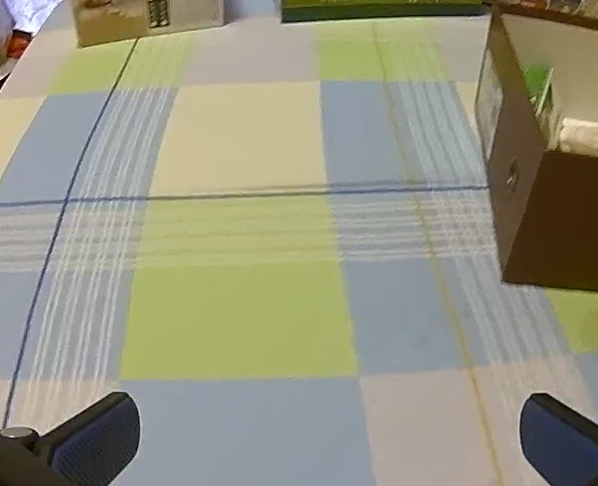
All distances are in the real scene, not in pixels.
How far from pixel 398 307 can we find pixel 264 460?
141 millimetres

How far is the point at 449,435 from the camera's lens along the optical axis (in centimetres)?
32.2

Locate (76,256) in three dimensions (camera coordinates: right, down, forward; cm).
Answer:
(-16.8, 1.0, 42.2)

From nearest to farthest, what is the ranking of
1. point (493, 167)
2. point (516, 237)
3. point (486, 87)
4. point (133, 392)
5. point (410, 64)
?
1. point (133, 392)
2. point (516, 237)
3. point (493, 167)
4. point (486, 87)
5. point (410, 64)

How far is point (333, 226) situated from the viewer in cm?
44.8

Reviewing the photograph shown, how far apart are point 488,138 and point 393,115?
10.7 centimetres

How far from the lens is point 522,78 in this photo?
385 mm

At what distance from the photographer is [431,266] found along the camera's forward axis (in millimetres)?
419

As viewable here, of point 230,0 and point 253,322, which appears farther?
point 230,0

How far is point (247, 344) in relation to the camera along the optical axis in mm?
369

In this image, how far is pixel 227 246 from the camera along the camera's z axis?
0.432 metres

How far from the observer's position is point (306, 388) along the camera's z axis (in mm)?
346

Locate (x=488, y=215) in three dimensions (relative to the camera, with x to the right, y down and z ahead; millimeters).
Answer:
(154, -23, 461)

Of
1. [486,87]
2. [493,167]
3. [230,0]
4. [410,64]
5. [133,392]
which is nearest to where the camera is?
[133,392]

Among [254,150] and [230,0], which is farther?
[230,0]

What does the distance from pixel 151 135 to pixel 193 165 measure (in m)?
0.066

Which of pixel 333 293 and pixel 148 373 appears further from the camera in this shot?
pixel 333 293

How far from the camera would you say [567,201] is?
34.5cm

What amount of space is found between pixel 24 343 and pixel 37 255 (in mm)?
83

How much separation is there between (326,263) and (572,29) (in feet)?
1.101

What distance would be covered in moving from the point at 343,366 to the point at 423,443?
7.1cm

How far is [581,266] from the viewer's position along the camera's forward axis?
383 millimetres

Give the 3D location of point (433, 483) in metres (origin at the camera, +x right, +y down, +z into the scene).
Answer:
(0.073, 0.133, 0.300)
